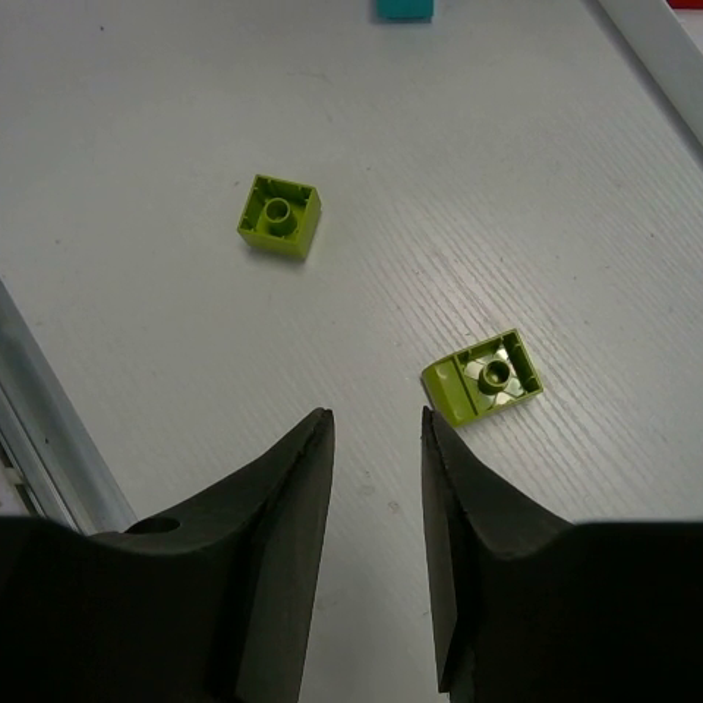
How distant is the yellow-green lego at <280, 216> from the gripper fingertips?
About 18.0 cm straight-line.
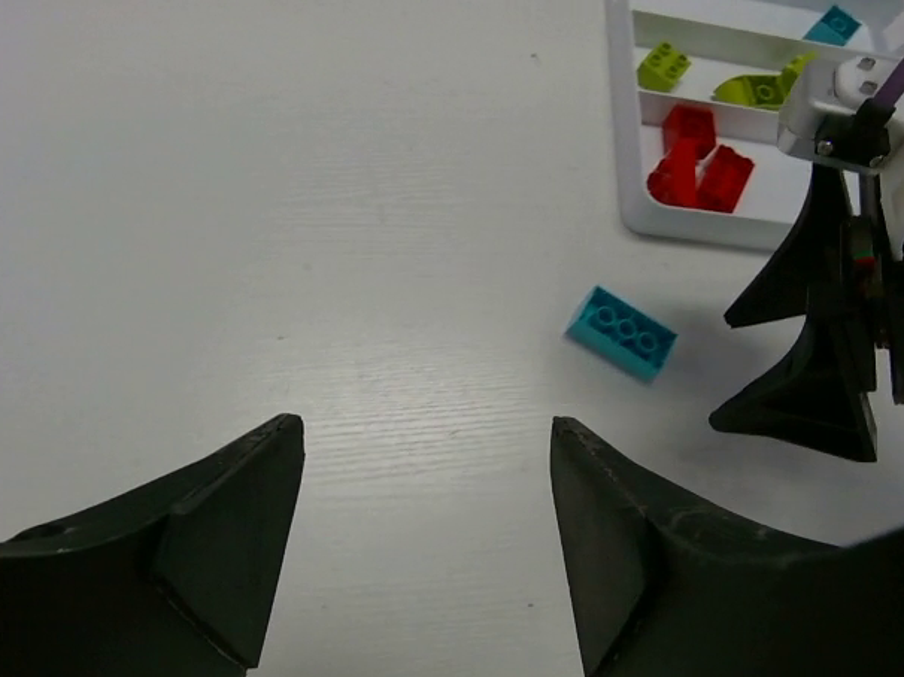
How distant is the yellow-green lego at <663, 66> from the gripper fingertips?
About 43.9 cm straight-line.
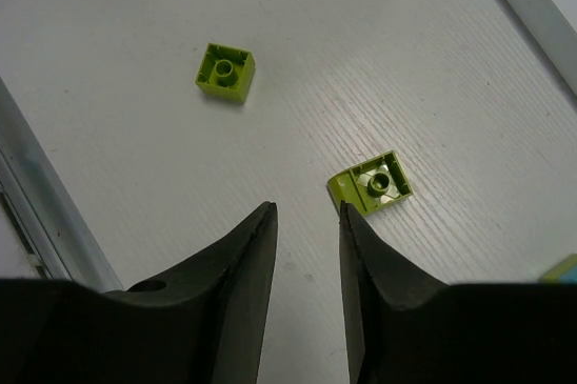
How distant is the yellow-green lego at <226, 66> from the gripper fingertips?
About 18.0 cm straight-line.
